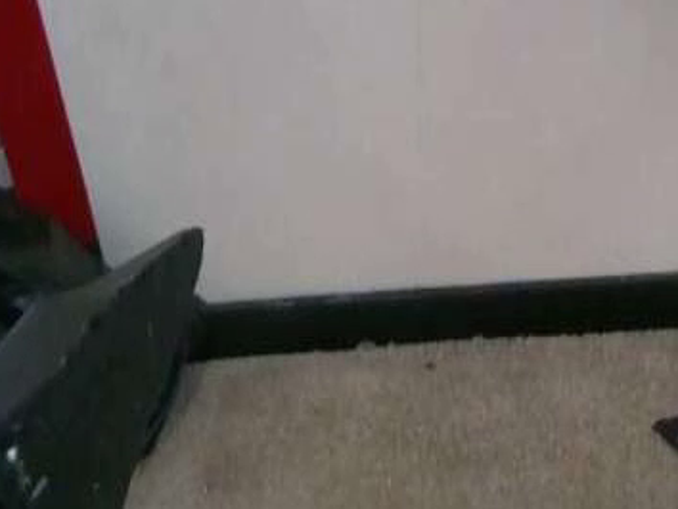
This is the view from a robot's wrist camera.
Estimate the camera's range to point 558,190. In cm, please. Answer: Around 59.0cm.
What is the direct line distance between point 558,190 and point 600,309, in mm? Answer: Around 114mm.
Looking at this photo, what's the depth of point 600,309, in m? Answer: Around 0.628m.
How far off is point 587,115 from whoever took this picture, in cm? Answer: Around 56.0cm.
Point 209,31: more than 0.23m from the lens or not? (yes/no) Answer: Yes.
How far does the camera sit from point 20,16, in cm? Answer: Around 69.4cm.
